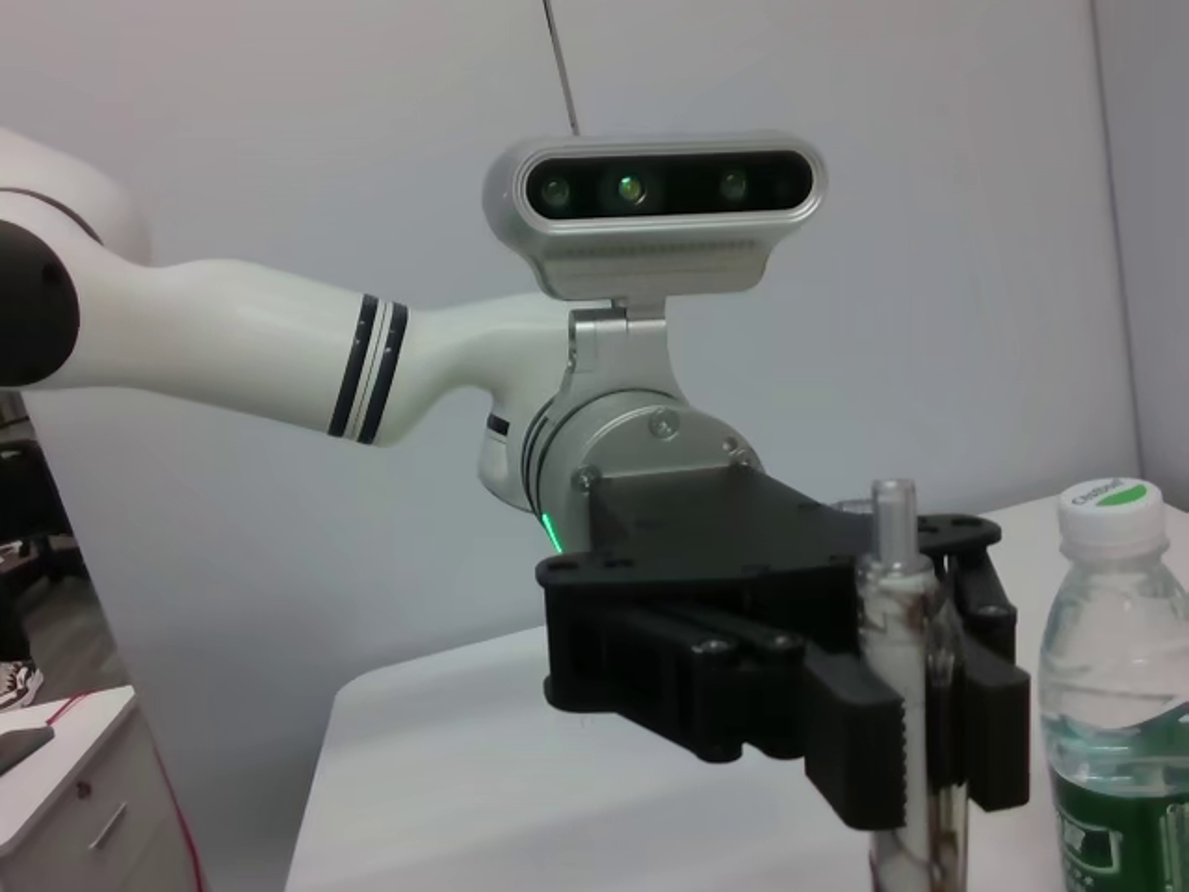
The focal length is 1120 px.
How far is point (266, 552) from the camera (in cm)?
80.2
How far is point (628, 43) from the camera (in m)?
0.752
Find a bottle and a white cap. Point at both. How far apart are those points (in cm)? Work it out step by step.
Bottle: at (1117, 632), depth ≈ 37.4 cm
White cap: at (1108, 519), depth ≈ 36.2 cm
Gap across the image ≈ 3.9 cm
Depth gap = 37.4 - 36.2 = 1.2 cm
Straight-line distance = √(gap across the image² + depth gap²) = √(3.9² + 1.2²) = 4.1 cm
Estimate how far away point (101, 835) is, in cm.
128.6
